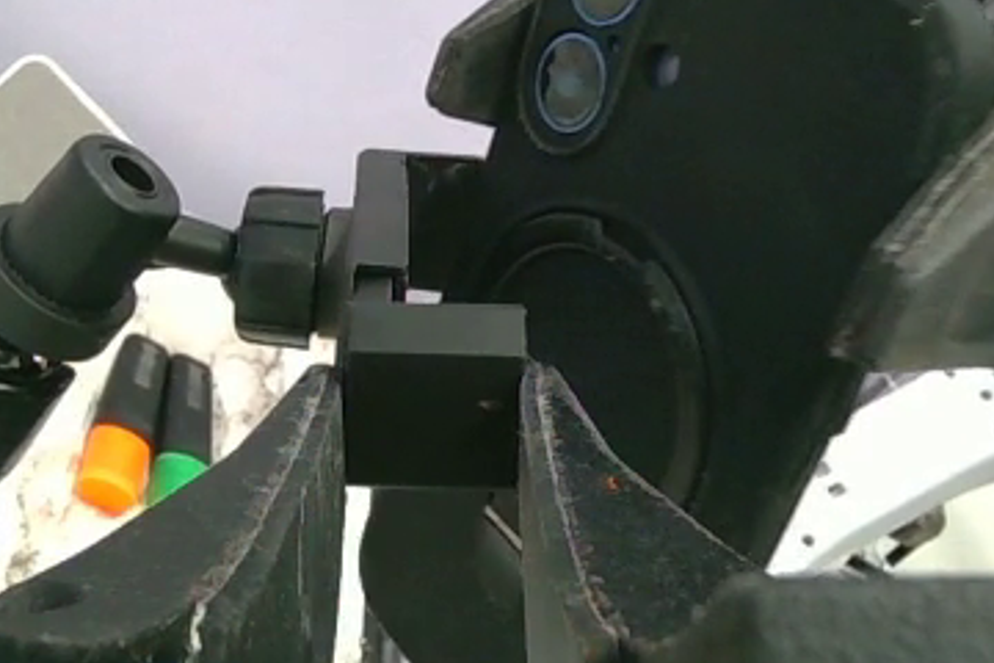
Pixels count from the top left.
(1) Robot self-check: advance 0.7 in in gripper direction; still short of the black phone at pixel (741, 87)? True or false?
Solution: True.
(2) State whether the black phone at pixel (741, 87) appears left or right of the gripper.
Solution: Right, no doubt.
